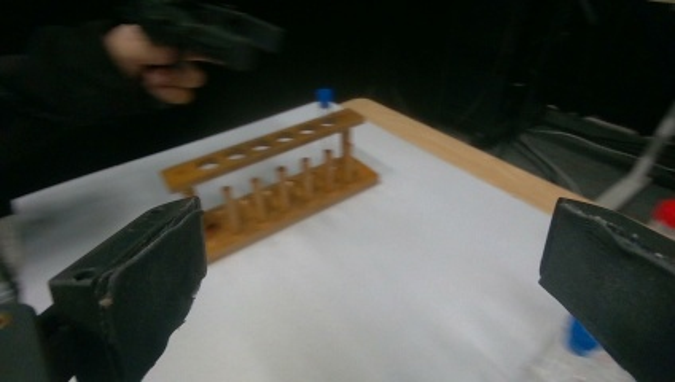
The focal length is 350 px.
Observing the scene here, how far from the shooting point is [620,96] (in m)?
1.760

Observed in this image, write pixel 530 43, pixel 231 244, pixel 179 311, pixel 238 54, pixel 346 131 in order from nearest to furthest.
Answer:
pixel 179 311 → pixel 238 54 → pixel 231 244 → pixel 346 131 → pixel 530 43

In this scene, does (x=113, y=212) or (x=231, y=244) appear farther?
(x=113, y=212)

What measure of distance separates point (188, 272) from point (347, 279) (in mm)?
271

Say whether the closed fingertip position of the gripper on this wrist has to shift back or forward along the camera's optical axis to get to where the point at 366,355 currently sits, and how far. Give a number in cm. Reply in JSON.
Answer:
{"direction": "forward", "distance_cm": 16.6}

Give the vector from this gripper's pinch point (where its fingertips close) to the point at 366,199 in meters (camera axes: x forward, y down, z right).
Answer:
(0.325, 0.005, 0.029)

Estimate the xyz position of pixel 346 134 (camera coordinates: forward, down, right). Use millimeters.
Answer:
(442, -71, 12)

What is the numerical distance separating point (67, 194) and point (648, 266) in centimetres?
57.1

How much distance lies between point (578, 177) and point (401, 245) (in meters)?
1.507

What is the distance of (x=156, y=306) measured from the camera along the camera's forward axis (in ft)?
0.225

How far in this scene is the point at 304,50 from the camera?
1.165 metres

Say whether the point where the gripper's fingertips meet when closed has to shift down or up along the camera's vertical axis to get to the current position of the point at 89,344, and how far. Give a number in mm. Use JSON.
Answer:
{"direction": "down", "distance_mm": 19}

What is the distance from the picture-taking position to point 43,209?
1.422 ft

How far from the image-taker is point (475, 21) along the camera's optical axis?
1413mm

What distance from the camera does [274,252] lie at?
1.213ft

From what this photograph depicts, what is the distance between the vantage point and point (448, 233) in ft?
1.268

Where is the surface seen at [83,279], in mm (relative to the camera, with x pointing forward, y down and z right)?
(57, 15, -42)

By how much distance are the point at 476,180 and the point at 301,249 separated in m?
0.256

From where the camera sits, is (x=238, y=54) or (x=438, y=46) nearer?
(x=238, y=54)

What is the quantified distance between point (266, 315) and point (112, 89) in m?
0.265

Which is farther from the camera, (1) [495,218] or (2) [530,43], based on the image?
(2) [530,43]

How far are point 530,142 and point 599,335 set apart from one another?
6.350 feet

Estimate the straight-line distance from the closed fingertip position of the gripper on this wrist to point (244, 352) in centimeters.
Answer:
22.7

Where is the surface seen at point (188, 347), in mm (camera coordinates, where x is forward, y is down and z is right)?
(286, 131, -123)

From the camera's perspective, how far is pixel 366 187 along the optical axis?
1.478ft

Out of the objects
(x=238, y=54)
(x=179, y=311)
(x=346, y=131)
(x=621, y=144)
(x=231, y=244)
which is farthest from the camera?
(x=621, y=144)

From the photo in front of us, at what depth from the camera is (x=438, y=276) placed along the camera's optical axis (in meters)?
0.340
